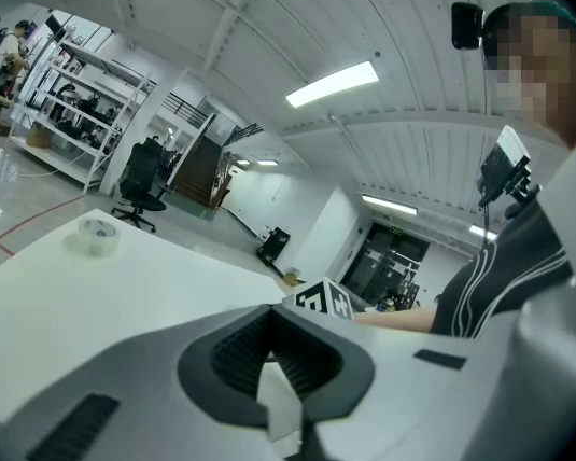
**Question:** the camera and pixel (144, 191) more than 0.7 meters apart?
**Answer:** yes

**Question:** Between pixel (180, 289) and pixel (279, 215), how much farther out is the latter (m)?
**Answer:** Subtracting the depth of pixel (180, 289) from that of pixel (279, 215) gives 3.44 meters.

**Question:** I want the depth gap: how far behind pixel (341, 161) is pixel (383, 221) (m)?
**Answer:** Pixel (383, 221) is farther from the camera than pixel (341, 161) by 0.95 meters.

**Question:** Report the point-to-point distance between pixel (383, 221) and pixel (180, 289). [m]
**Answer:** As the crow flies, pixel (383, 221) to pixel (180, 289) is 4.40 meters.

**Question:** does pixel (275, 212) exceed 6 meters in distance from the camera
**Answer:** no

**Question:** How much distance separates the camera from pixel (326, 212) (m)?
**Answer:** In this image, the depth of pixel (326, 212) is roughly 3.13 meters.

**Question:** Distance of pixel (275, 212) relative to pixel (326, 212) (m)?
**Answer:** A string stretched from pixel (326, 212) to pixel (275, 212) would measure 1.32 meters.

